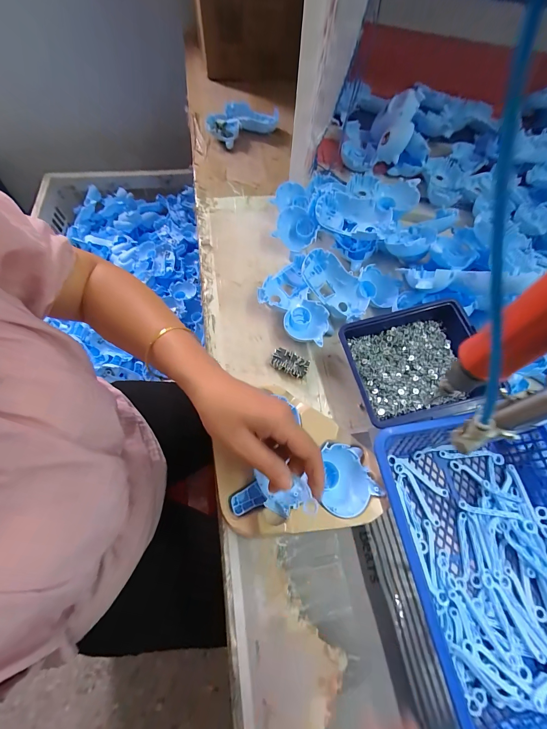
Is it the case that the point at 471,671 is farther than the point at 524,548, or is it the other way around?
the point at 524,548

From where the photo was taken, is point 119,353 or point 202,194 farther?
point 119,353

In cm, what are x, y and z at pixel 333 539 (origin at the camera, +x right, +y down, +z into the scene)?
(6.9, 20.0, 33.2)

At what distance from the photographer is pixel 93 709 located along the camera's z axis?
757 mm

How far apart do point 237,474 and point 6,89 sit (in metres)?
1.937

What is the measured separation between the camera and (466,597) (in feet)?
1.014

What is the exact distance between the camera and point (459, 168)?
56.8cm

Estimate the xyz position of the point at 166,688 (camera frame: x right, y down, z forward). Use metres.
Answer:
(-0.285, 0.866, 0.777)

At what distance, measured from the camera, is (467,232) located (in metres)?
0.506

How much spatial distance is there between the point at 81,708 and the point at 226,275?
1.160 meters

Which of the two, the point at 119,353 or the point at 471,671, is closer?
the point at 471,671

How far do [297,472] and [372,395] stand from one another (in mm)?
169

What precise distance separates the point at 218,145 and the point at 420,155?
0.423 metres

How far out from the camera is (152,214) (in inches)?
40.55

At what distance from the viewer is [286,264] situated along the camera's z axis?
19.24 inches

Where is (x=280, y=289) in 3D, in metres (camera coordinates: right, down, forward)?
(0.012, -0.122, 0.473)

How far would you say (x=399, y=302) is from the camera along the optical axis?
0.439 meters

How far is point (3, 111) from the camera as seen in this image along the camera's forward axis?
1.297m

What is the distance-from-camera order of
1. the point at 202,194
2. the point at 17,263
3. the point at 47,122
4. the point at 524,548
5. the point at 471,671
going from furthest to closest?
1. the point at 47,122
2. the point at 202,194
3. the point at 524,548
4. the point at 471,671
5. the point at 17,263

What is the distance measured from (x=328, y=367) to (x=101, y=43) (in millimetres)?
1404

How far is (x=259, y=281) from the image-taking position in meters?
0.479

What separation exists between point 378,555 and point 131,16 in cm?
142.9

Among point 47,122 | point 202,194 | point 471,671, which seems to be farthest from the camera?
point 47,122
